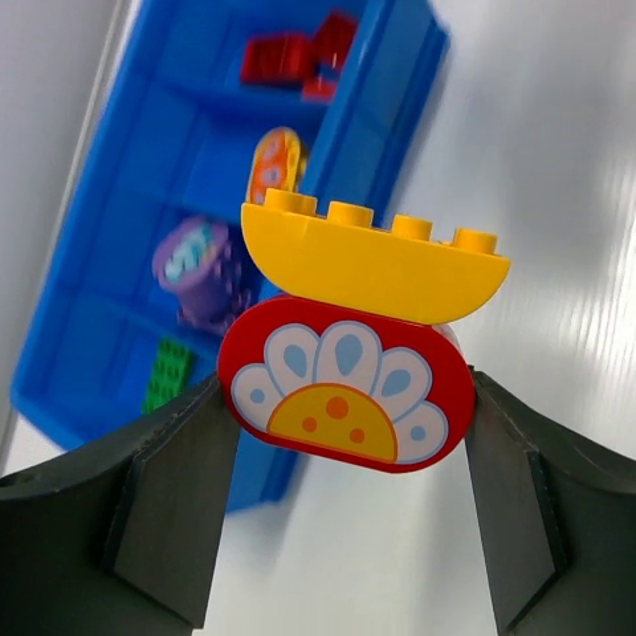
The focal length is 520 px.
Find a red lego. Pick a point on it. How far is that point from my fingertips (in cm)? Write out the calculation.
Where the fingertips would meet: at (351, 383), depth ≈ 14.9 cm
Red lego: at (280, 60), depth ≈ 37.1 cm
Forward = object depth − fingertip depth = 37.1 − 14.9 = 22.2 cm
Right of the fingertips ≈ -6.1 cm
Down from the fingertips ≈ -20.4 cm
Distance = √(forward² + right² + down²) = √(22.2² + (-6.1)² + (-20.4)²) = 30.8 cm
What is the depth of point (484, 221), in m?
0.309
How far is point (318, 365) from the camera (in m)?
0.123
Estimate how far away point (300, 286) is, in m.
0.119
